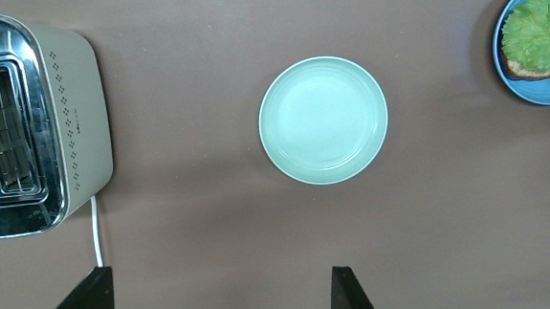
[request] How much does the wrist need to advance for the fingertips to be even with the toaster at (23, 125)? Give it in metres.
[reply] 0.242 metres.
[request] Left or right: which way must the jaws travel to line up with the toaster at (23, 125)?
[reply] Left.
